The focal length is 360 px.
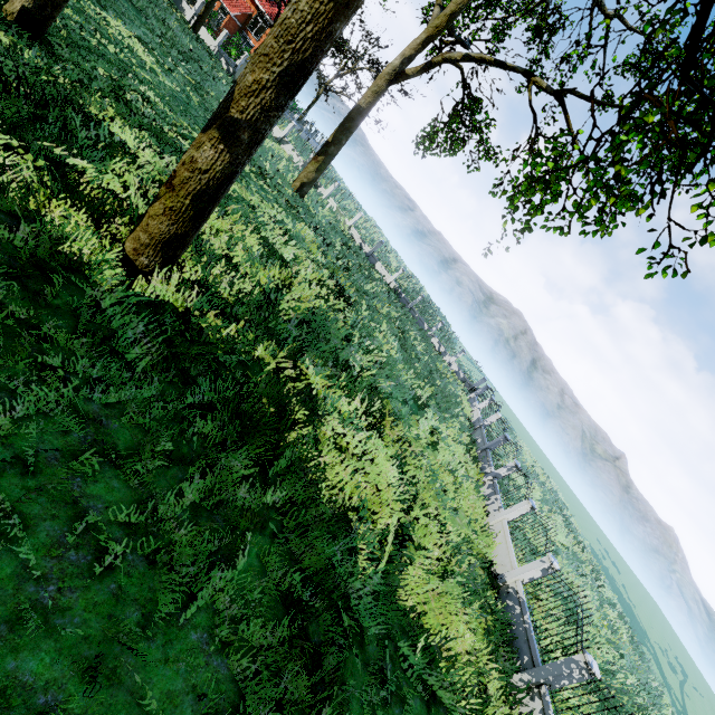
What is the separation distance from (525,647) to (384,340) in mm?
13617

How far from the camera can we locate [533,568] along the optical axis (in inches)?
473

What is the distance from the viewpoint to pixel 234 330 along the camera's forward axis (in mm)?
8758

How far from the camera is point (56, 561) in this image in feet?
12.6

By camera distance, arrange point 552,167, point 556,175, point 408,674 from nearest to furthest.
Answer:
1. point 408,674
2. point 552,167
3. point 556,175

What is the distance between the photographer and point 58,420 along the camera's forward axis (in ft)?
15.4

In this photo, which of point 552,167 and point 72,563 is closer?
point 72,563

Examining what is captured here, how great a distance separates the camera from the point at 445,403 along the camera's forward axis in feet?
73.7

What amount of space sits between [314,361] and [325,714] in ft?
25.8

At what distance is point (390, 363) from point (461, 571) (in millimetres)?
8851

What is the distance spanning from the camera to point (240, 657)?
4738 millimetres

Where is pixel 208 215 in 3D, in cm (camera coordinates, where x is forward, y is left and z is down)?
(706, 295, -281)

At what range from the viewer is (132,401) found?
5.69 m

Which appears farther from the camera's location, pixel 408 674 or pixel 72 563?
pixel 408 674

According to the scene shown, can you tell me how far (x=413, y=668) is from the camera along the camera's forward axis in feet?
23.4

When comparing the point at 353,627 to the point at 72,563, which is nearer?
the point at 72,563

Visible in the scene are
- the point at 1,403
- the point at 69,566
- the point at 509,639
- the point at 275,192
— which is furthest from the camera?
the point at 275,192

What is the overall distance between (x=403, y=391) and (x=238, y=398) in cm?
1067

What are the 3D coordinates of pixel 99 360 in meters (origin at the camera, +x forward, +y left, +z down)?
(5.60, 4.03, 0.04)

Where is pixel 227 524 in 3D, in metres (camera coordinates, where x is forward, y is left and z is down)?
(5.68, 2.07, 2.65)

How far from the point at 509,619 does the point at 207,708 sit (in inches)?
382

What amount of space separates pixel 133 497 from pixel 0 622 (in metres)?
1.67

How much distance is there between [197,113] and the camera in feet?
58.4
